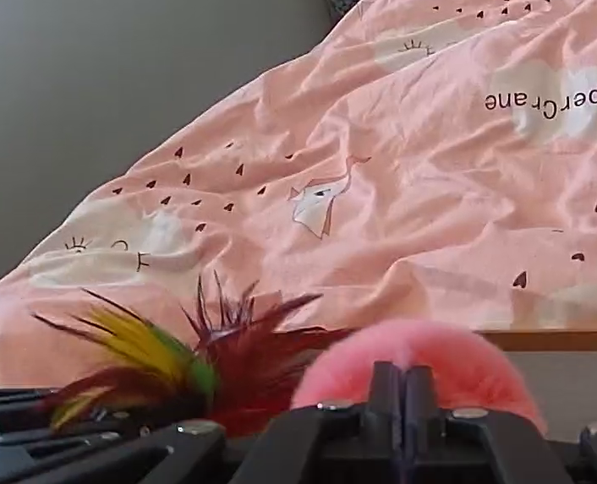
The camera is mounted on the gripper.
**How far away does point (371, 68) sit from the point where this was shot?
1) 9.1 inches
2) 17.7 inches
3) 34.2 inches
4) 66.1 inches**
3)

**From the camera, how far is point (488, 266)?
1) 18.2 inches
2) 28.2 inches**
1)

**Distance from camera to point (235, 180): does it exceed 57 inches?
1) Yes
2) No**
2)

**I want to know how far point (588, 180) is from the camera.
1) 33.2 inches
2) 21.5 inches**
2)

